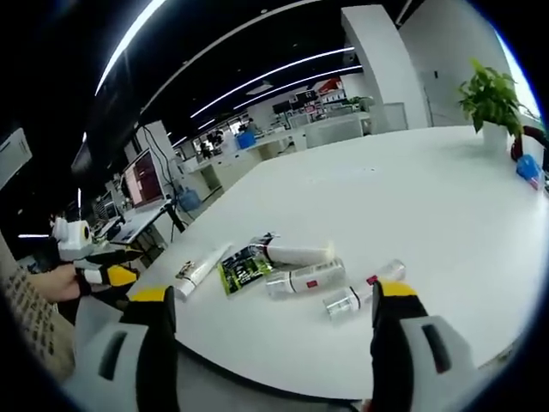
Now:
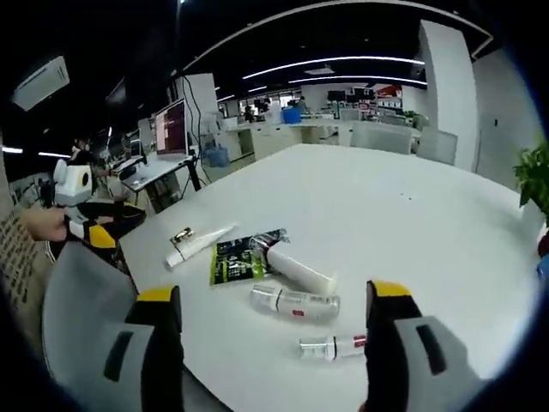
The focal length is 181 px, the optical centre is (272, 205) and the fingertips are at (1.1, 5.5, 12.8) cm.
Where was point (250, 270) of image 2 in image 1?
[258, 272]
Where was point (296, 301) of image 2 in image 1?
[306, 275]
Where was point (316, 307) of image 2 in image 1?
[325, 272]
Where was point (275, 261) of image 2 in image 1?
[276, 254]
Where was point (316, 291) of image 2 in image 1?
[319, 262]
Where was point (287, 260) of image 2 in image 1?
[285, 250]
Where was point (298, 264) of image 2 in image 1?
[296, 249]
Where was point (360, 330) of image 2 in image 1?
[370, 273]
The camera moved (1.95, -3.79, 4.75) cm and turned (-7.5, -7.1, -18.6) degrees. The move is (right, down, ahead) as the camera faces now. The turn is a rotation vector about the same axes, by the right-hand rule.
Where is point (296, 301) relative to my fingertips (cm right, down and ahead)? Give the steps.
Match in image 1: (306, 275)
Lens distortion: too large to triangulate
Depth by eye ~ 20.6 cm
Right of the camera ~ 3.0 cm
Down from the camera ~ 12.3 cm
Offset = (right, down, depth) - fingertips = (3.0, 12.3, 20.6) - (1.1, 5.5, 12.8) = (1.9, 6.8, 7.8) cm
Between the fingers? no
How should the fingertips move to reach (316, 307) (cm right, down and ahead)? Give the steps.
Match in image 1: (325, 272)
Lens distortion: too large to triangulate
Depth by eye ~ 19.4 cm
Right of the camera ~ 5.5 cm
Down from the camera ~ 12.7 cm
Offset = (right, down, depth) - fingertips = (5.5, 12.7, 19.4) - (1.1, 5.5, 12.8) = (4.4, 7.2, 6.6) cm
Between the fingers? no
